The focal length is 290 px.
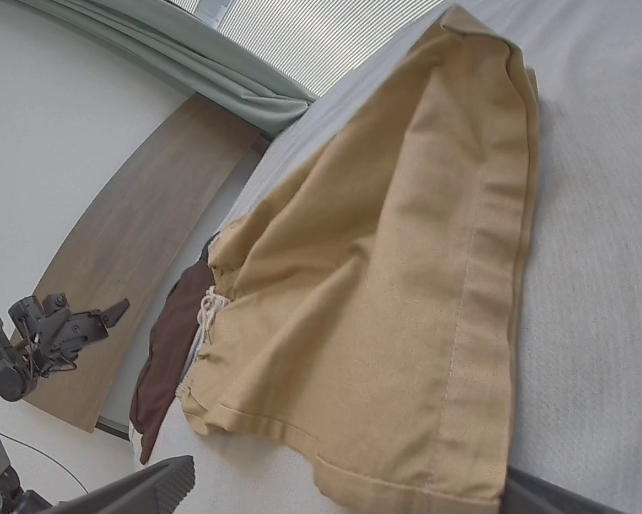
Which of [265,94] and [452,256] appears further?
[265,94]

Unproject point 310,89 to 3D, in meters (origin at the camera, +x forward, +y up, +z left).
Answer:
(1.255, 0.774, 0.049)

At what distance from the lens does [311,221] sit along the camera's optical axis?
22.5 cm

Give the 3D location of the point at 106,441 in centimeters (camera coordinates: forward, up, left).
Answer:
(66.9, -56.4, 72.0)

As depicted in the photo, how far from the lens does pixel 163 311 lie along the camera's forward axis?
0.602 meters

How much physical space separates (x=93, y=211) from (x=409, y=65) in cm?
116.8

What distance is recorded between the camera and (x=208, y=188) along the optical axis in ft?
3.936

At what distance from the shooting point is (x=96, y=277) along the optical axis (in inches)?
33.31

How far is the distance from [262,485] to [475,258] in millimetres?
185

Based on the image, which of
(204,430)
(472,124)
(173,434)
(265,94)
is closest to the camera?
(472,124)

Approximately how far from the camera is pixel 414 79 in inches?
5.90

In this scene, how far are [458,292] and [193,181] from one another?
1268 mm

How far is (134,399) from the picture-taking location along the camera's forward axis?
1.671 feet

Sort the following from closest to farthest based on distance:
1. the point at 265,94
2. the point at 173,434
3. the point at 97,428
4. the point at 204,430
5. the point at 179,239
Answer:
the point at 204,430 < the point at 173,434 < the point at 97,428 < the point at 179,239 < the point at 265,94

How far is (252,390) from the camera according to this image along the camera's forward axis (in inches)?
6.43

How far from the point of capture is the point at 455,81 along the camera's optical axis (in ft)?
0.446

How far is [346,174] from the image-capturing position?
0.192 metres

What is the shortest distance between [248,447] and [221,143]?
137.0 centimetres

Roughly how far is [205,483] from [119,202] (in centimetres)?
110.1

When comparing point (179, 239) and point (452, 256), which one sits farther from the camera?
point (179, 239)

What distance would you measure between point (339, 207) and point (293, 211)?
0.146 feet

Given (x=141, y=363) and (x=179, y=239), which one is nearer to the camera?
(x=141, y=363)

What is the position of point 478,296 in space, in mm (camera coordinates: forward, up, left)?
(97, -13, -58)
